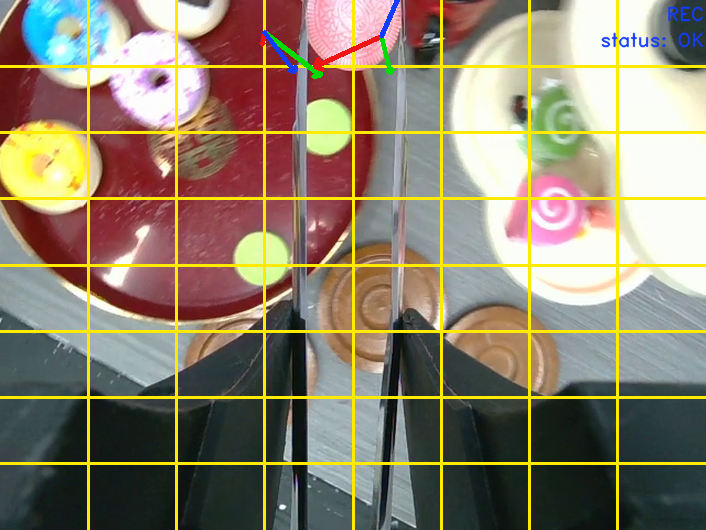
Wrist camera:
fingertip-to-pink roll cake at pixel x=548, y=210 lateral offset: right 15.4 cm
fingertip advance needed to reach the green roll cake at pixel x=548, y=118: 22.2 cm
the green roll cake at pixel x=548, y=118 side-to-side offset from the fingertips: right 15.4 cm
